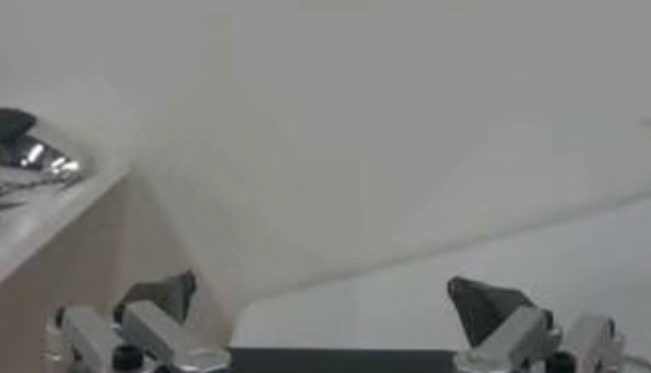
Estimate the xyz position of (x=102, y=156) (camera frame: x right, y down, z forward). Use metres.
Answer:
(-0.250, -0.034, 0.726)

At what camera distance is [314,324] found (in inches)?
26.91

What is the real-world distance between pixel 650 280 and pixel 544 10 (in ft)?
0.903

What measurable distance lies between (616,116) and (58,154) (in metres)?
0.576

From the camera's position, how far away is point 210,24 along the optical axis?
677 millimetres

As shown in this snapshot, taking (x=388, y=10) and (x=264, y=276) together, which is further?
(x=264, y=276)

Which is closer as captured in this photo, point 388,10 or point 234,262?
point 388,10

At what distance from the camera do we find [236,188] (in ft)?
2.398

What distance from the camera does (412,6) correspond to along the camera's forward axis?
0.663m

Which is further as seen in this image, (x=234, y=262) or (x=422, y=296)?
(x=234, y=262)

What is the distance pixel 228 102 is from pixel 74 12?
0.190m

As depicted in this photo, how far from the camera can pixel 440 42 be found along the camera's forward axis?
673mm

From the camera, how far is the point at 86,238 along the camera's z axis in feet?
2.479

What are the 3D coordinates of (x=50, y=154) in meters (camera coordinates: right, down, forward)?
(-0.280, -0.033, 0.656)

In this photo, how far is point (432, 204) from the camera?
28.61 inches

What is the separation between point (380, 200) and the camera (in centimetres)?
72.8

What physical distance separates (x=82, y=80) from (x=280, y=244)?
0.283 m

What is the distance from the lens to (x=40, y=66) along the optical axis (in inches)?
27.44

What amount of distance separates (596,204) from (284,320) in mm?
355

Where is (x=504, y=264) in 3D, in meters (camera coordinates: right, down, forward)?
(0.178, 0.077, 0.677)

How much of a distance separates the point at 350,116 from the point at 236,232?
18.5 centimetres
